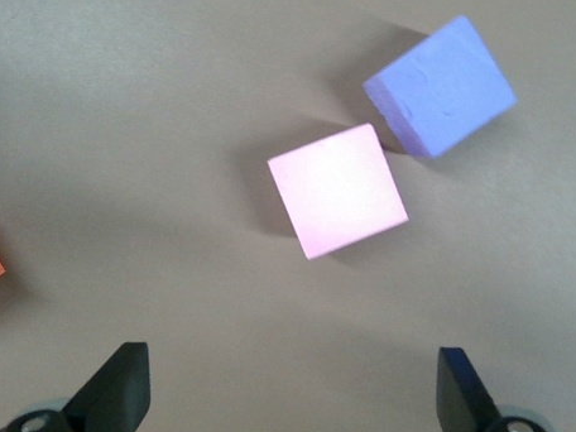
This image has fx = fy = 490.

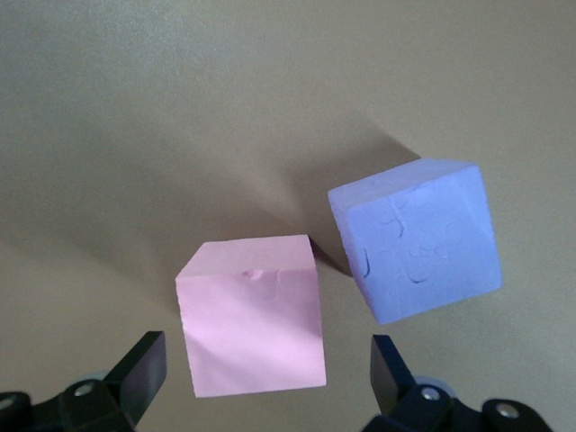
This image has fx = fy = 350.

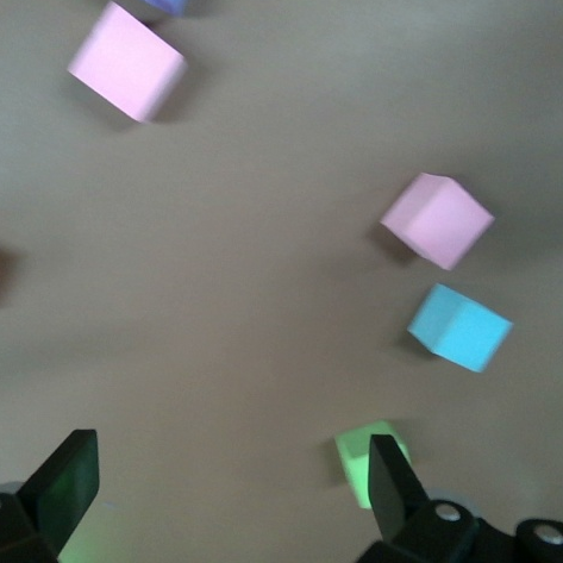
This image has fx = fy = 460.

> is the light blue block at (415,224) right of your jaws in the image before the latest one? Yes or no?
yes
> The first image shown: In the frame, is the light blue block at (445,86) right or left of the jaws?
right
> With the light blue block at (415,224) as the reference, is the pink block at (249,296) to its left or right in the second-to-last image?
left
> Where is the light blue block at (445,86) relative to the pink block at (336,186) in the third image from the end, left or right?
right
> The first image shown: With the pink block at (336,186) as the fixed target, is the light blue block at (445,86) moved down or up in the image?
down
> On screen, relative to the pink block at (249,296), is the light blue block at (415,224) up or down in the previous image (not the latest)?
up
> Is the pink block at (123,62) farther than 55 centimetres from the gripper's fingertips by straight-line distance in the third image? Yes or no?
no
